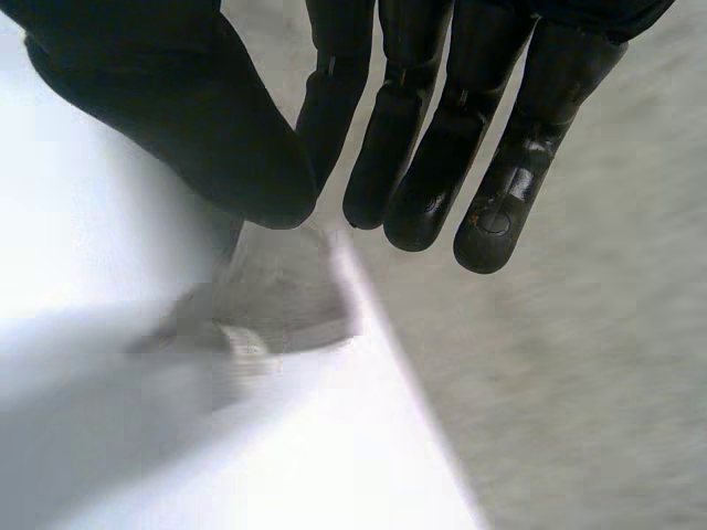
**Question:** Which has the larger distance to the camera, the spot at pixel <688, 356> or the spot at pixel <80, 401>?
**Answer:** The spot at pixel <688, 356>

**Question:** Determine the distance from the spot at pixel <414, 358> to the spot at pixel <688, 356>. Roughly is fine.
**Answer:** 306 mm

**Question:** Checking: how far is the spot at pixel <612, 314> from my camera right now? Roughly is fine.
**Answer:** 502 mm

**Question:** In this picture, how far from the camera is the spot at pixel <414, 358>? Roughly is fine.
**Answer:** 580 mm

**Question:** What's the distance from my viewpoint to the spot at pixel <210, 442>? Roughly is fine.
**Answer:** 300 mm

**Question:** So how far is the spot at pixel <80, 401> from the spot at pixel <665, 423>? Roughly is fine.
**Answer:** 568 mm

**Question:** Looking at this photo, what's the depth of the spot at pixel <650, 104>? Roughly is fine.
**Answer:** 487 mm

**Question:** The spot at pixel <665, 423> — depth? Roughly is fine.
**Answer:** 482 mm

